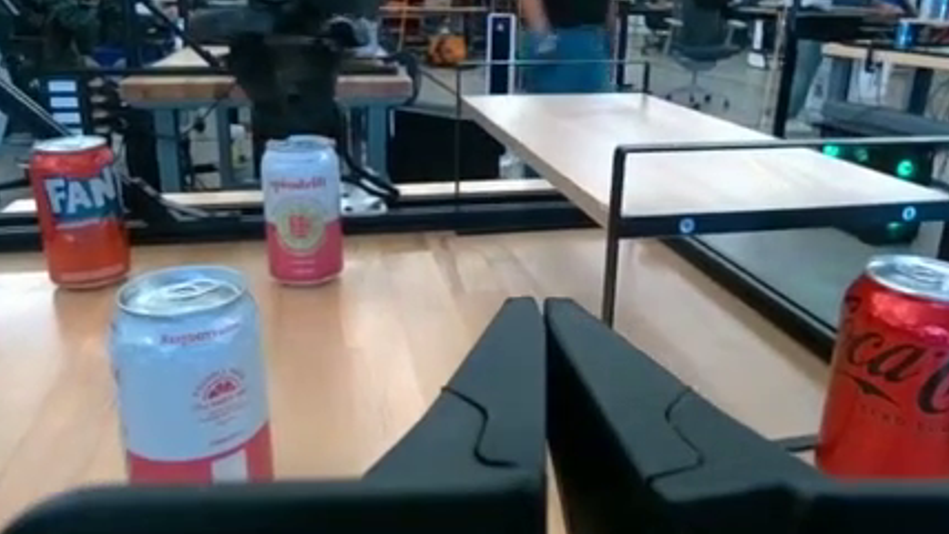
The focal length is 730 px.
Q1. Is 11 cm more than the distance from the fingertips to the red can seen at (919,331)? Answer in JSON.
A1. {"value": false}

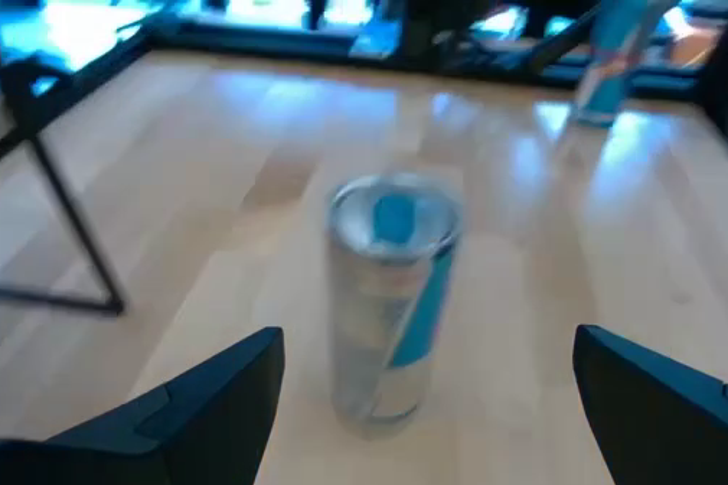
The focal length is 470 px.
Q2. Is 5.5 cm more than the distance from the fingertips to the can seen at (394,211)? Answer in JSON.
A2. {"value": false}

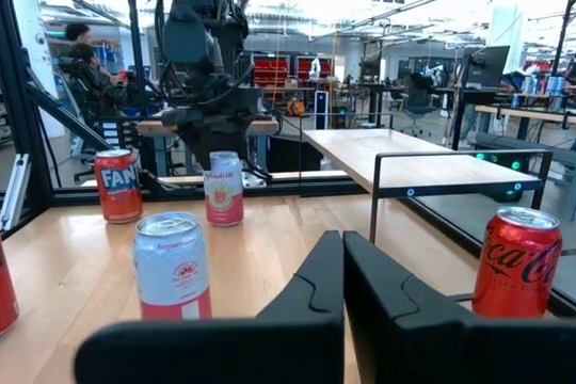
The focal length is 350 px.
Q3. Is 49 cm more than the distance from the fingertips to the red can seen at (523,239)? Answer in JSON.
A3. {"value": true}

